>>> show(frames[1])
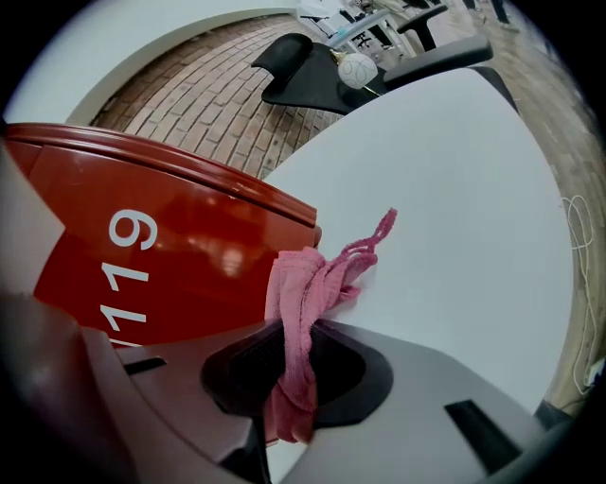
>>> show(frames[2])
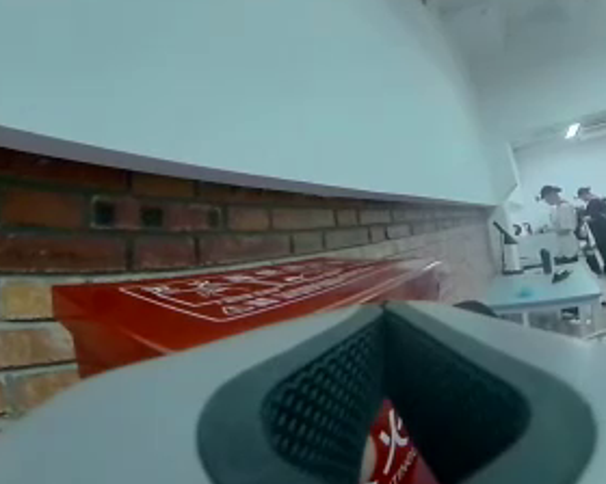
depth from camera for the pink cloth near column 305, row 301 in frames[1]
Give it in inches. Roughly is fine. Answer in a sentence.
The distance from the camera to the pink cloth near column 305, row 301 in frames[1] is 4 in.

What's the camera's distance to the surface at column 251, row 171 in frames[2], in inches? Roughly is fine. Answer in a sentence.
Seen from the camera, the surface at column 251, row 171 in frames[2] lies at a depth of 20 in.

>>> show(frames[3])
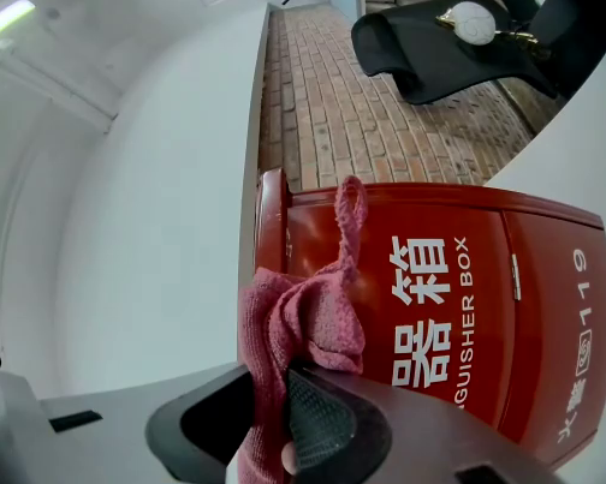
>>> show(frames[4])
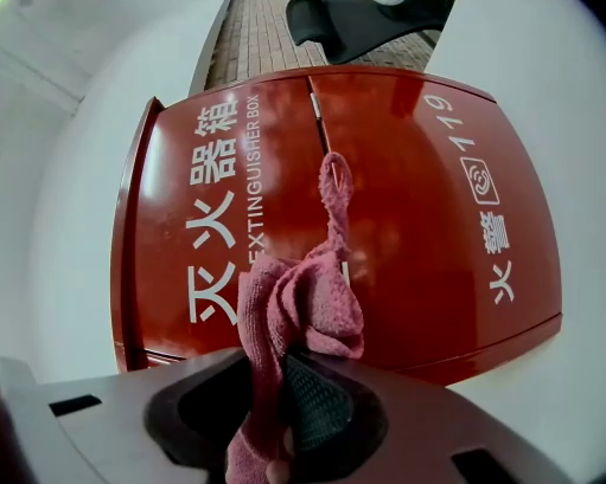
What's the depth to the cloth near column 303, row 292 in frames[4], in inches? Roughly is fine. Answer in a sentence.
The range from the camera to the cloth near column 303, row 292 in frames[4] is 4 in.

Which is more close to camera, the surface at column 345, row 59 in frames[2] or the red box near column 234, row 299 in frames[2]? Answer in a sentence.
Of the surface at column 345, row 59 in frames[2] and the red box near column 234, row 299 in frames[2], the shallower in depth is the red box near column 234, row 299 in frames[2].

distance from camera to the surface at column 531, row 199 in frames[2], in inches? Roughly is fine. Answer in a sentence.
The surface at column 531, row 199 in frames[2] appears at a camera distance of 138 in.

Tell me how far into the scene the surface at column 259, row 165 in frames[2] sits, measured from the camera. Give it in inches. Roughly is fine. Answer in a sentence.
Measured from the camera, the surface at column 259, row 165 in frames[2] is 20 in away.

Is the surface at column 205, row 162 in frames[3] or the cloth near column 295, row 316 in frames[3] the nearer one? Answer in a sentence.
Measured from the camera, the closer of the surface at column 205, row 162 in frames[3] and the cloth near column 295, row 316 in frames[3] is the cloth near column 295, row 316 in frames[3].

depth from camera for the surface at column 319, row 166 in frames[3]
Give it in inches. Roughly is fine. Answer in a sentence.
The surface at column 319, row 166 in frames[3] appears at a camera distance of 23 in.

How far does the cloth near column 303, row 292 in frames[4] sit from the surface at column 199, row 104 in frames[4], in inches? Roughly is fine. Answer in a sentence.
In the real scene, the surface at column 199, row 104 in frames[4] and the cloth near column 303, row 292 in frames[4] are separated by 9 in, point to point.

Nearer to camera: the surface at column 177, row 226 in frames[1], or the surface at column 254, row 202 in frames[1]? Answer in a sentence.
In the comparison between the surface at column 177, row 226 in frames[1] and the surface at column 254, row 202 in frames[1], the closer to the camera is the surface at column 177, row 226 in frames[1].

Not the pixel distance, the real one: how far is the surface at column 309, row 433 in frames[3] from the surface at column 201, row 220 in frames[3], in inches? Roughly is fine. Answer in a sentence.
The distance from the surface at column 309, row 433 in frames[3] to the surface at column 201, row 220 in frames[3] is 20 in.

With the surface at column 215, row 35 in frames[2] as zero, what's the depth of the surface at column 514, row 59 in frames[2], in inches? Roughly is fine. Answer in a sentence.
Seen from the camera, the surface at column 514, row 59 in frames[2] lies further off than the surface at column 215, row 35 in frames[2] by about 71 in.

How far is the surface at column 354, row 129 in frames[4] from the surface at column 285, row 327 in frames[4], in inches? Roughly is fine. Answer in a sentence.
The 3D distance between the surface at column 354, row 129 in frames[4] and the surface at column 285, row 327 in frames[4] comes to 6 in.

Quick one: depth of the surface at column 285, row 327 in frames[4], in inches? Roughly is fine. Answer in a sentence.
Relative to the camera, the surface at column 285, row 327 in frames[4] sits at a depth of 4 in.

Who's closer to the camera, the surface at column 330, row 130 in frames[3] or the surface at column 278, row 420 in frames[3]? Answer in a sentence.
Between the surface at column 330, row 130 in frames[3] and the surface at column 278, row 420 in frames[3], the one closer to the camera is the surface at column 278, row 420 in frames[3].

